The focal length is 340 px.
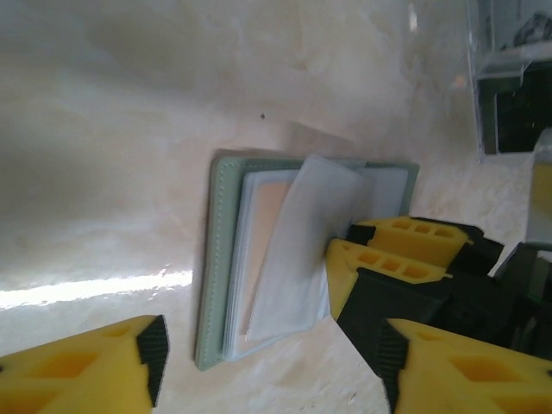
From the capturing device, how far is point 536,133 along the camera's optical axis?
10.59 inches

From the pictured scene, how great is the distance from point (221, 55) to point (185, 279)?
9.1cm

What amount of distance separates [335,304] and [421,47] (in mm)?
157

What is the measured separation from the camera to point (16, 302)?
0.351ft

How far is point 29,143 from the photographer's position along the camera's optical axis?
3.78 inches

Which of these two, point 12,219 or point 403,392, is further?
point 12,219

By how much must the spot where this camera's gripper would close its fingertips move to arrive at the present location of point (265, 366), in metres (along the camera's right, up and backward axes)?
(-0.004, -0.060, -0.110)

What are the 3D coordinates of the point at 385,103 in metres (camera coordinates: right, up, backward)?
(0.066, 0.061, -0.194)

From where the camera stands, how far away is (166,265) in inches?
5.42

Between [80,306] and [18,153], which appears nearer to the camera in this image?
[18,153]

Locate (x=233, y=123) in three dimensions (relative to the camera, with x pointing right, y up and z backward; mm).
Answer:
(-15, 34, -136)

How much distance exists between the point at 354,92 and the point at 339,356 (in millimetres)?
194

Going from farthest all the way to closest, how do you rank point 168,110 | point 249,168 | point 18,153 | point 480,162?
point 480,162, point 249,168, point 168,110, point 18,153

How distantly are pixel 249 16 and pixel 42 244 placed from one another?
0.350 ft

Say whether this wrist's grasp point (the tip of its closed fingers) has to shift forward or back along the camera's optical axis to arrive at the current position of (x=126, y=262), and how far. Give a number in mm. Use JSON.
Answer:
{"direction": "forward", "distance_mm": 32}

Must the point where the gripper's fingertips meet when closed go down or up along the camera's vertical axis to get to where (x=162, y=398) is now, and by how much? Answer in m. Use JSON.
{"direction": "down", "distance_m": 0.055}

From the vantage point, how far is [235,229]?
0.147m

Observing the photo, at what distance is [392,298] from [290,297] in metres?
0.057

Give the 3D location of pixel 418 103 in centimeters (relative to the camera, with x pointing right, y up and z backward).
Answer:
(9.6, 6.8, -21.7)

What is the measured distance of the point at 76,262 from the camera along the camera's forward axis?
0.115 meters

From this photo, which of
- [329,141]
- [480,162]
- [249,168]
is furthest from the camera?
[480,162]

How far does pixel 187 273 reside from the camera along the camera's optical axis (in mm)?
145

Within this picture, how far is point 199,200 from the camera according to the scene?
5.41 inches

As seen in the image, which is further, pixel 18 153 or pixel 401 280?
pixel 401 280

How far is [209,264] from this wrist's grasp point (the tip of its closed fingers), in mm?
59

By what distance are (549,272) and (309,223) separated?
113 millimetres

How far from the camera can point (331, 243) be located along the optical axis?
0.185 m
